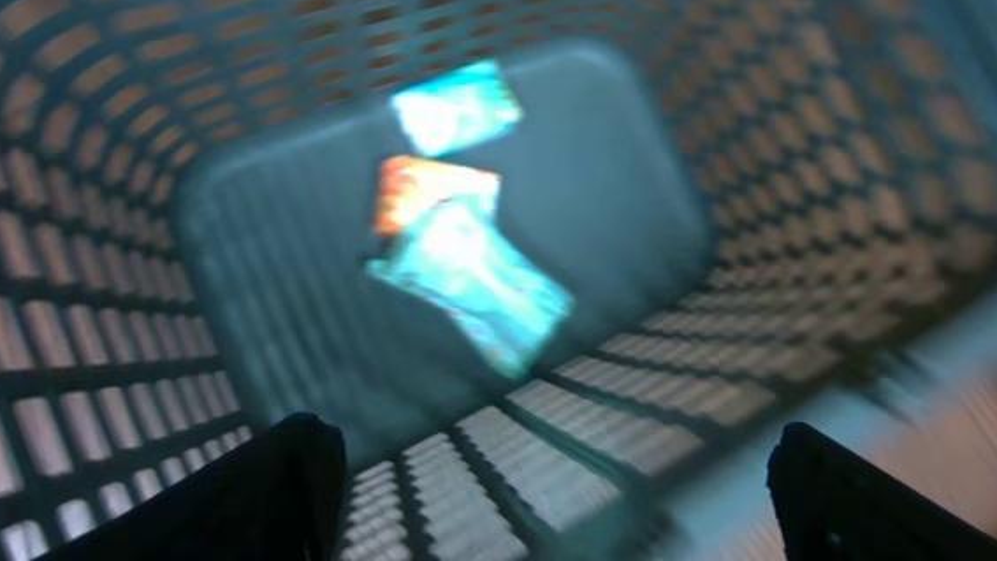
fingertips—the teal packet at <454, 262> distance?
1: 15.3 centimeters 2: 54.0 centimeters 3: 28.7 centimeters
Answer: 3
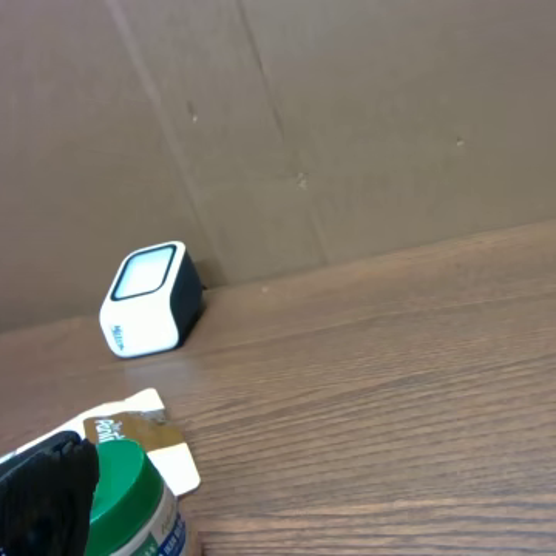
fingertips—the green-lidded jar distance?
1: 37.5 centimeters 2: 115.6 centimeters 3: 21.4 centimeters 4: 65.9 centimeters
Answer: 3
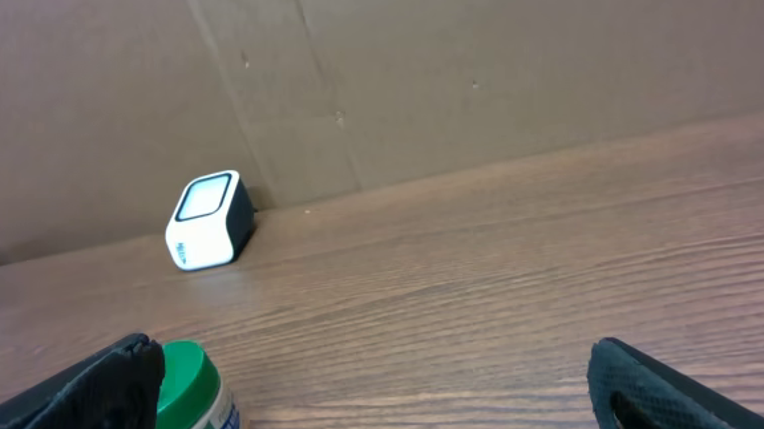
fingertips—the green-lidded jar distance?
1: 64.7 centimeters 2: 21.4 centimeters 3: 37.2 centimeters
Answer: 2
